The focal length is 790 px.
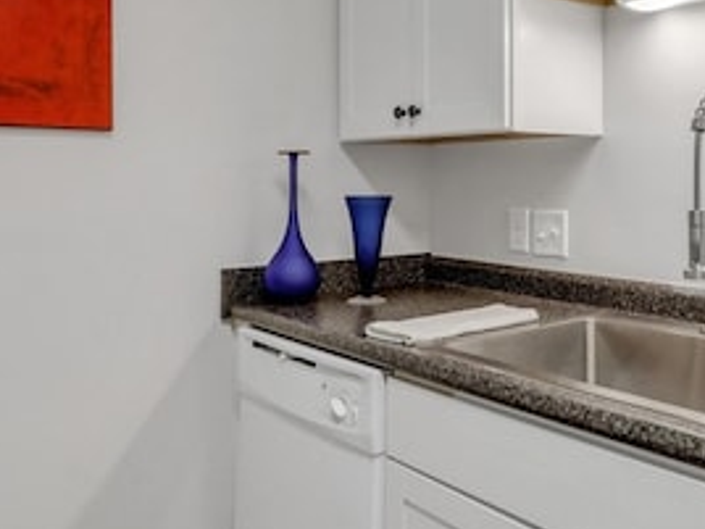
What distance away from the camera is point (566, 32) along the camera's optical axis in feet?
5.75

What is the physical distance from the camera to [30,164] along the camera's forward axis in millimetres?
1829

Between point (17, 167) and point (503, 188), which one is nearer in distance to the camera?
point (17, 167)

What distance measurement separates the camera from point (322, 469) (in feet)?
5.67

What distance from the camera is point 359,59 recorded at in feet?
6.97

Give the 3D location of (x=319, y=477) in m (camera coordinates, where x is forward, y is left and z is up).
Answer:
(1.74, 0.06, -0.44)

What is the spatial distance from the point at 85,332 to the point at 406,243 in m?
0.91

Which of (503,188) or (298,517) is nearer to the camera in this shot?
(298,517)

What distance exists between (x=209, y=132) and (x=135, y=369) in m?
0.59

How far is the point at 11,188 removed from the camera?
182 centimetres

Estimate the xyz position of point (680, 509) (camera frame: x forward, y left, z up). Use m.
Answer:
(1.00, -0.42, -0.31)

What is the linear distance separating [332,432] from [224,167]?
76cm

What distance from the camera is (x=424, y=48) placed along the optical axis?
6.17 ft

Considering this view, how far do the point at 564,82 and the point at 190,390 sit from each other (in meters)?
1.18

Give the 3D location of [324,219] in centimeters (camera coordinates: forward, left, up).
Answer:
(223, 7, 13)

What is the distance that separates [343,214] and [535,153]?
0.57 metres

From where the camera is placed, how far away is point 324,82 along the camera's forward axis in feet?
7.20

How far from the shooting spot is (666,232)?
5.63ft

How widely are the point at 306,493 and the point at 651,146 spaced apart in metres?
1.08

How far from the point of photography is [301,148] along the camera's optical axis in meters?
2.17
